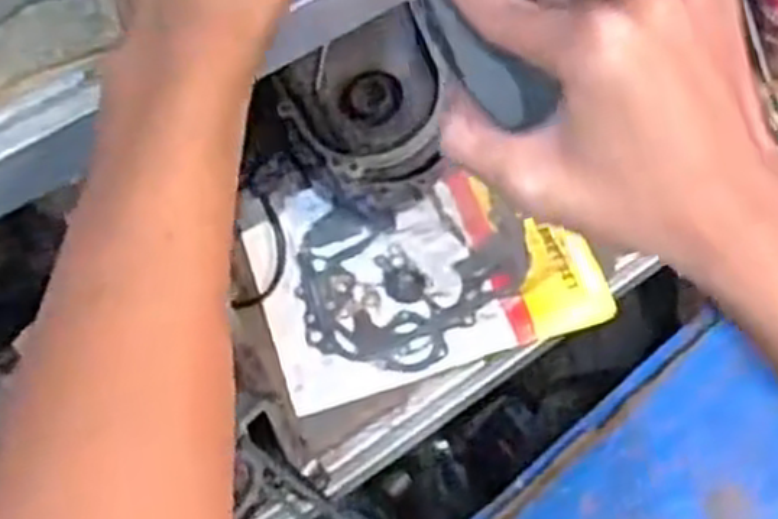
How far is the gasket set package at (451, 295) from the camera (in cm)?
103.5
